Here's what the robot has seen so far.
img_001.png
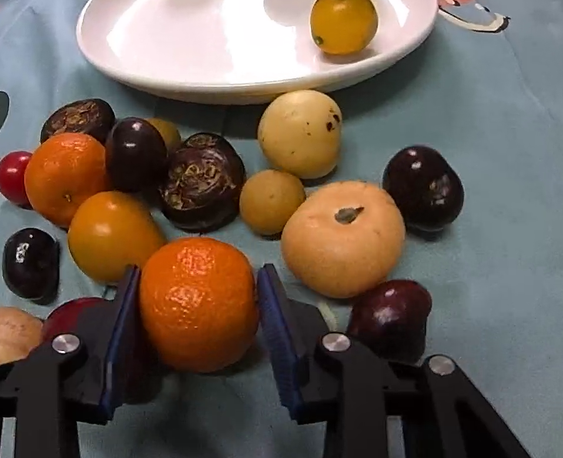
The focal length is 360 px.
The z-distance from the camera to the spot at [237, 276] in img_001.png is 11 centimetres.
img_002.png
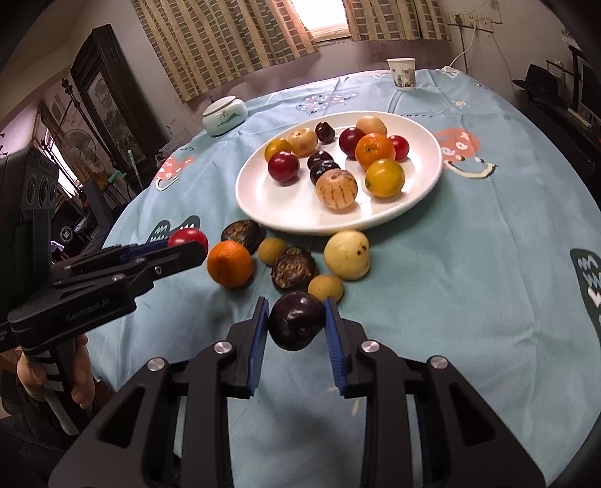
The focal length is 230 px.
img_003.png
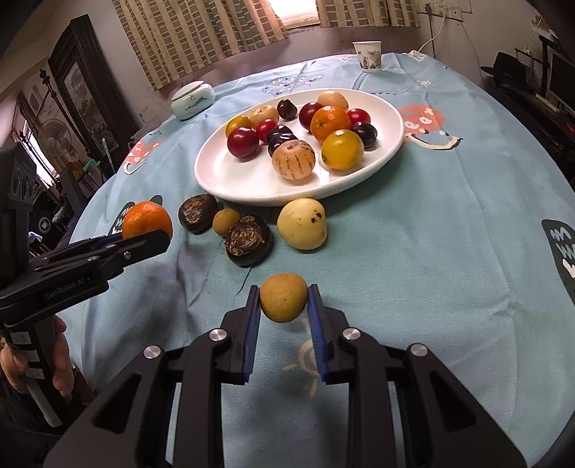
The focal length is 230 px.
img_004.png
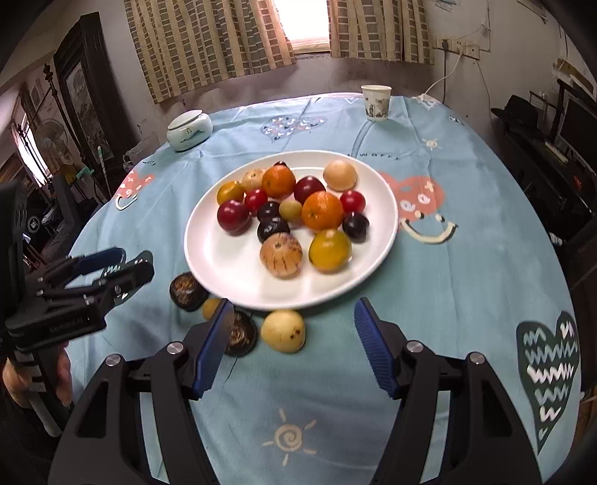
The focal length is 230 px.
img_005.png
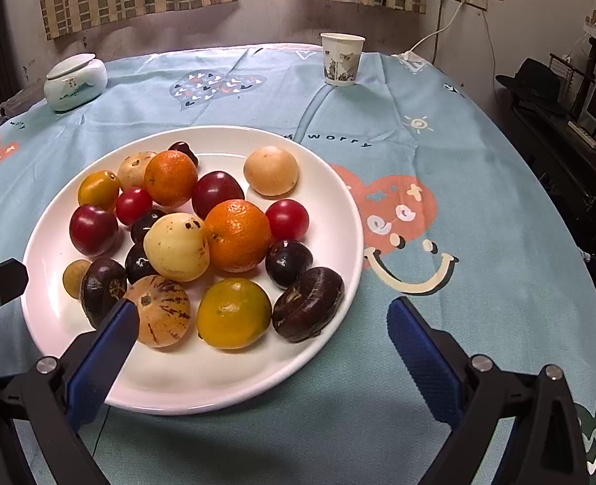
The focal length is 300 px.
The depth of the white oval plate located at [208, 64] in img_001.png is 20 centimetres.
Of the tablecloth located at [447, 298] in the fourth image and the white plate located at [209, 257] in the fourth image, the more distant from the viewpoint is the white plate.
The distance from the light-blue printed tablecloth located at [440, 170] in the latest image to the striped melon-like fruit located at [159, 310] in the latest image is 29 centimetres.
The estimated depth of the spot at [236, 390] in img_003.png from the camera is 12 centimetres.
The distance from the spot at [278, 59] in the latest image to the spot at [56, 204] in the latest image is 48 centimetres.
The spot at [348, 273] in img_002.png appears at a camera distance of 17 centimetres.
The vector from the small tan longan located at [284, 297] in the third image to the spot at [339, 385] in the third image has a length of 7 centimetres.
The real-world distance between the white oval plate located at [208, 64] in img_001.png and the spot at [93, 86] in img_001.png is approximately 8 centimetres.
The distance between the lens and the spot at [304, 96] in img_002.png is 55 centimetres.
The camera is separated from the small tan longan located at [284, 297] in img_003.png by 11 centimetres.
